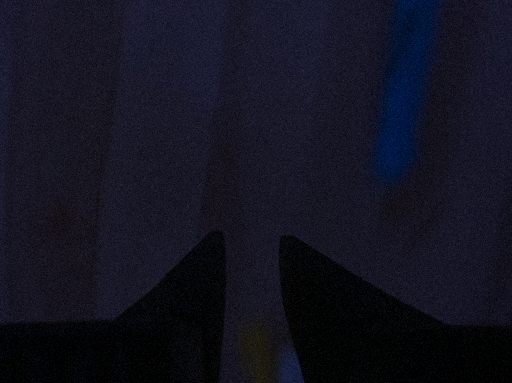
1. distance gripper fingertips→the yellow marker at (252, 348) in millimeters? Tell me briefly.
The gap from the gripper tips to the yellow marker at (252, 348) is around 102 millimeters.
